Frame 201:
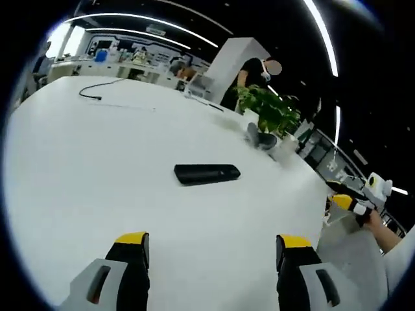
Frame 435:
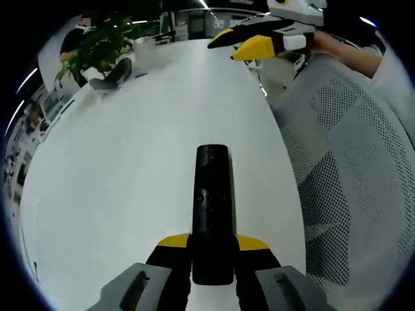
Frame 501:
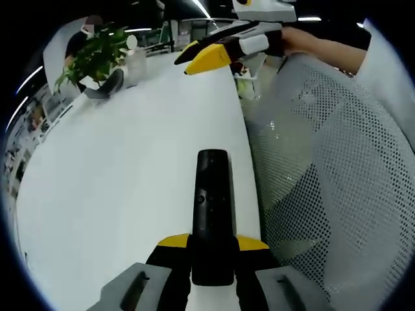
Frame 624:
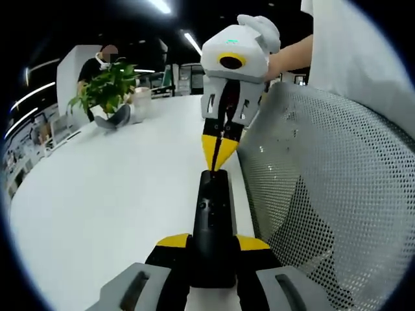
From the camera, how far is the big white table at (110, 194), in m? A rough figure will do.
0.17 m
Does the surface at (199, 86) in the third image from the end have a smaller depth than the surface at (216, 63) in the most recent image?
nope
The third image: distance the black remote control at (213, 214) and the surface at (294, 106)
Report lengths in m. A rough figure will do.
0.17 m
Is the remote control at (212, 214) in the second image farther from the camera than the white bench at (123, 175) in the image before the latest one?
nope
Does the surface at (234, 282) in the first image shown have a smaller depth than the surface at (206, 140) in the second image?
yep
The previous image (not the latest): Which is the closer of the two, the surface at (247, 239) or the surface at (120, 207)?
the surface at (247, 239)
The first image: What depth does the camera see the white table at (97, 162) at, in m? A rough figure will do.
0.15 m
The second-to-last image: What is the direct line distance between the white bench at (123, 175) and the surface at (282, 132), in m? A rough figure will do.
0.23 m
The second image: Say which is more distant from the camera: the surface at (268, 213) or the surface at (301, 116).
the surface at (301, 116)
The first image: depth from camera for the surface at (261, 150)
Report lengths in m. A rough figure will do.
0.61 m
